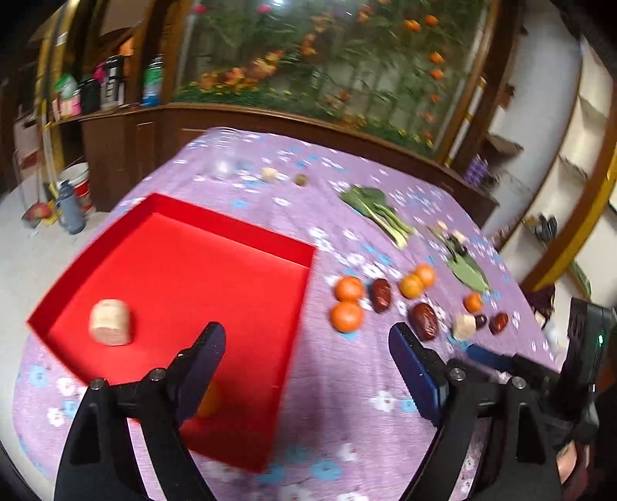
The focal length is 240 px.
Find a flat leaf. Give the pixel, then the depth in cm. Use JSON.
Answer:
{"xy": [469, 272], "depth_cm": 38.2}

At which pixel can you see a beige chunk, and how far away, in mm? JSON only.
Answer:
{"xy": [464, 326], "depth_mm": 255}

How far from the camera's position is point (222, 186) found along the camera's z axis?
38.3cm

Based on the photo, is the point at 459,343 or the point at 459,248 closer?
the point at 459,343

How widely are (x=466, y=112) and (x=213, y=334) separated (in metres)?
1.786

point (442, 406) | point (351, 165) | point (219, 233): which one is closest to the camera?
point (442, 406)

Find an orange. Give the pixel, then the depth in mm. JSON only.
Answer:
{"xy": [210, 401], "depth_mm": 133}

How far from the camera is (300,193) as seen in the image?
1.410 ft

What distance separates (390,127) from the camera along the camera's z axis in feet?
4.150

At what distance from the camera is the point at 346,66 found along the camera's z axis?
1.004 meters

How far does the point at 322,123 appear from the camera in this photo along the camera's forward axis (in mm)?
1176

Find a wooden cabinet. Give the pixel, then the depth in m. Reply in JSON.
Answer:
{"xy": [127, 154], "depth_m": 1.012}

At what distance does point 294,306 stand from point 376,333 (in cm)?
9.5

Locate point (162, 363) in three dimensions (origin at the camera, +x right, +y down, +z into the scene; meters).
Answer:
(-0.121, 0.086, 0.156)

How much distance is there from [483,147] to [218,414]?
1959mm

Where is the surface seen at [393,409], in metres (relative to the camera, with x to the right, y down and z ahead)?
(0.081, 0.142, 0.181)

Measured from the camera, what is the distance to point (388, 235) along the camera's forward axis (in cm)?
40.1

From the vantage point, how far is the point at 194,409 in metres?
0.066

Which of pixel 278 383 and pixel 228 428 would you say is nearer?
pixel 228 428

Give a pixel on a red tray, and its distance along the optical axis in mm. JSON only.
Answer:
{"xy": [231, 235], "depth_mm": 279}

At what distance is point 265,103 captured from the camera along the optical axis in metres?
1.115

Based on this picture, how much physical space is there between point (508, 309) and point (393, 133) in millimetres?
1301
